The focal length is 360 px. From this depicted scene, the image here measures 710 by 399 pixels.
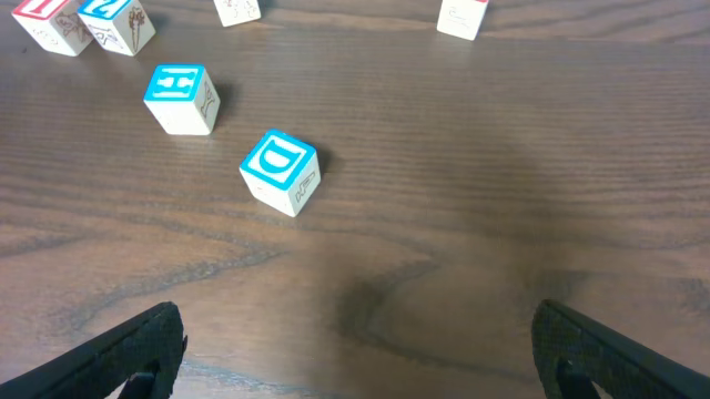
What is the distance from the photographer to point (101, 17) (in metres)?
0.237

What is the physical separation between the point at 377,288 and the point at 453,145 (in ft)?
0.325

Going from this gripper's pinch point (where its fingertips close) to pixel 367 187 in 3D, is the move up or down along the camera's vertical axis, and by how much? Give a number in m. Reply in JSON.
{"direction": "up", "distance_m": 0.041}

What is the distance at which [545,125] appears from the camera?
224 mm

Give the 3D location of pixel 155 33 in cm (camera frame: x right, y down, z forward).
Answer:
(-15.1, -12.6, 27.4)

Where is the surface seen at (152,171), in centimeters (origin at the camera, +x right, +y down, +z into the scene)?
(-12.0, -1.6, 21.5)

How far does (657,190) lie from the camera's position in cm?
20.1

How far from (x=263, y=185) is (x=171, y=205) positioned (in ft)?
0.211

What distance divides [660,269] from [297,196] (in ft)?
0.615

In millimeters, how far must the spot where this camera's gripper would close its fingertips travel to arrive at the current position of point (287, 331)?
87

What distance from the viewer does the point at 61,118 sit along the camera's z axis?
236 millimetres

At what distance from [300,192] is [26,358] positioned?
150 millimetres

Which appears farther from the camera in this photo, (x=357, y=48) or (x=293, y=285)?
(x=357, y=48)

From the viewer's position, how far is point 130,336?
75mm

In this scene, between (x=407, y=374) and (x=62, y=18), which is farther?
(x=62, y=18)

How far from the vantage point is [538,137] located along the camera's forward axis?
219 millimetres

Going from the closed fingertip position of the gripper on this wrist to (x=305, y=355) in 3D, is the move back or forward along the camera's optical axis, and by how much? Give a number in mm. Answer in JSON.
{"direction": "forward", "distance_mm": 71}

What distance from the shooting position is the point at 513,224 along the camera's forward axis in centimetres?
19.3

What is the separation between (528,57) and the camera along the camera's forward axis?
0.827ft

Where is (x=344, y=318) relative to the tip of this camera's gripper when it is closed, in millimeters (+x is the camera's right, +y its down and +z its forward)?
(-3, 23, 78)

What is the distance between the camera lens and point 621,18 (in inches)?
10.59

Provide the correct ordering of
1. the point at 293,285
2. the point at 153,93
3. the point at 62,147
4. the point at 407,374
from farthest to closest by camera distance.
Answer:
the point at 62,147 > the point at 153,93 > the point at 293,285 > the point at 407,374

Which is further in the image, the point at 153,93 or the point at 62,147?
the point at 62,147

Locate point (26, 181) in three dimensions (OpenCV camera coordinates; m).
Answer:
(-0.196, -0.010, 0.214)

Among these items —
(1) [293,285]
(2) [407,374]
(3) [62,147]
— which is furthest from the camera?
(3) [62,147]

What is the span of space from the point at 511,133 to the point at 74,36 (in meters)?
0.307
